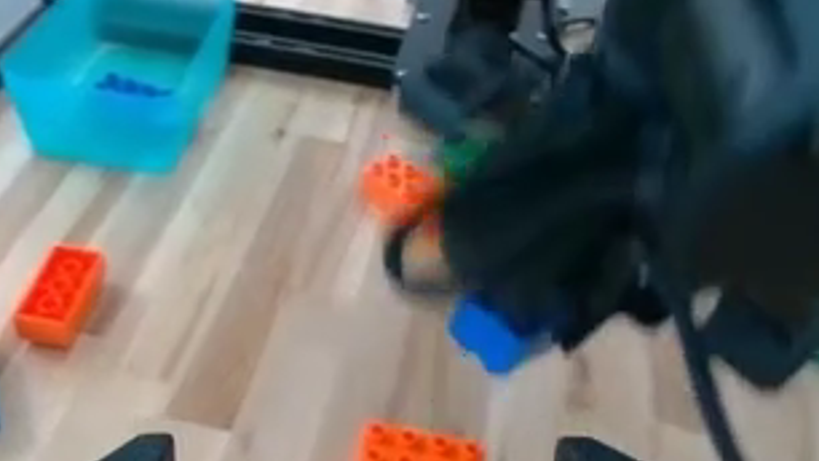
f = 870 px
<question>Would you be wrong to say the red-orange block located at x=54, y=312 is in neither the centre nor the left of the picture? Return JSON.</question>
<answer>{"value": "yes"}</answer>
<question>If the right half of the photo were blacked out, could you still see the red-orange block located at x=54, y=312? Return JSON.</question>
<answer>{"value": "yes"}</answer>
